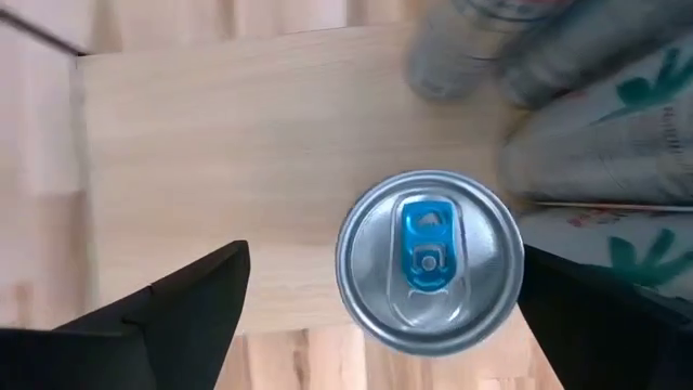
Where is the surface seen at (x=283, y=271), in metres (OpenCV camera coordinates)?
(-0.047, 0.051, 0.233)

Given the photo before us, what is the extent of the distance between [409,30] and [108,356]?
23.6 cm

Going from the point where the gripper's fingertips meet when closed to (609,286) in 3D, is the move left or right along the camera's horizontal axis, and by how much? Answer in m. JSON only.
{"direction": "right", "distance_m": 0.045}

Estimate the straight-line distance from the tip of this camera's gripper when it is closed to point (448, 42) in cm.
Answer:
10.1

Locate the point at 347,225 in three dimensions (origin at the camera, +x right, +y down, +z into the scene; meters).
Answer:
(-0.002, 0.008, 0.096)

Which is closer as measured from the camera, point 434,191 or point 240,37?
point 434,191

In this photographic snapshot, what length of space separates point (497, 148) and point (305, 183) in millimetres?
127

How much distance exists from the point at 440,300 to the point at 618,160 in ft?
0.269

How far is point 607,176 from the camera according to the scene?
0.420 feet

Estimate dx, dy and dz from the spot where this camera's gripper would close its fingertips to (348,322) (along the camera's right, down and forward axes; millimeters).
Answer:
(-14, 65, 122)

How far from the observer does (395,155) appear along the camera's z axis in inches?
9.15

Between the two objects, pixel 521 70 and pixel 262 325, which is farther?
pixel 262 325

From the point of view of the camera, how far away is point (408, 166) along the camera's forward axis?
23.2 cm

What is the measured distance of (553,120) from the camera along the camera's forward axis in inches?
6.28

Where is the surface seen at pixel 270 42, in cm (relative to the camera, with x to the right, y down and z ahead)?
(-5.6, -10.2, 23.4)

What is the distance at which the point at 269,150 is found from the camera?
0.234m

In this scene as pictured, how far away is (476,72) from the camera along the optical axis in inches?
6.90

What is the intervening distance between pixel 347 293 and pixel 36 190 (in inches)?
12.33

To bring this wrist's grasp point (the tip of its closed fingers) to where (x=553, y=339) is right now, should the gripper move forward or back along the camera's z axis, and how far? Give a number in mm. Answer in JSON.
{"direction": "back", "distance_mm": 24}

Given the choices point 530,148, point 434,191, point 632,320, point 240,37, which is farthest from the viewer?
point 240,37

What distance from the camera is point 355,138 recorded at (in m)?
0.233

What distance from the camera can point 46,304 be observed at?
278 millimetres

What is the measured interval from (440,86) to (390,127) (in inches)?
1.77

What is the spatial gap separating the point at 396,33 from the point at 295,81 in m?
0.075

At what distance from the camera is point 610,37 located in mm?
133

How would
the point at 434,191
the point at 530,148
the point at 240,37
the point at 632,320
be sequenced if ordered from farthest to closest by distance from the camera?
the point at 240,37 > the point at 530,148 > the point at 434,191 > the point at 632,320

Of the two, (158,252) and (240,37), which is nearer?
(158,252)
